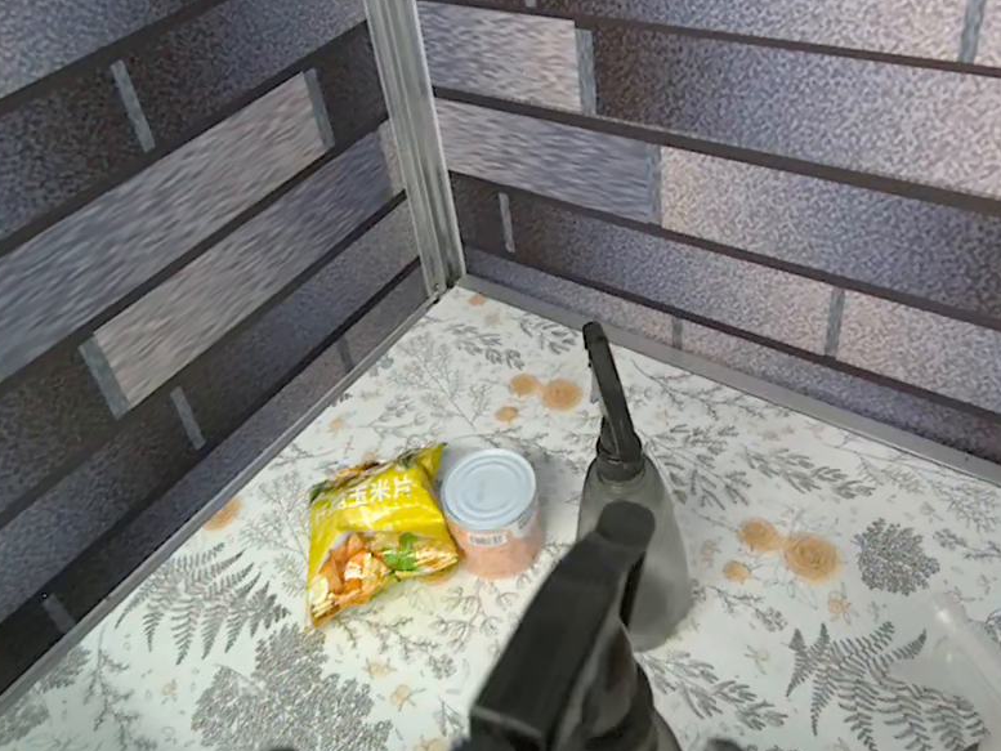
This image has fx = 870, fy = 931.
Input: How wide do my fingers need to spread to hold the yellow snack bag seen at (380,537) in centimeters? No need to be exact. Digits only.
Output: 11
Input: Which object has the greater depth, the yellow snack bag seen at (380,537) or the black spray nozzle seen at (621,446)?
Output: yellow snack bag
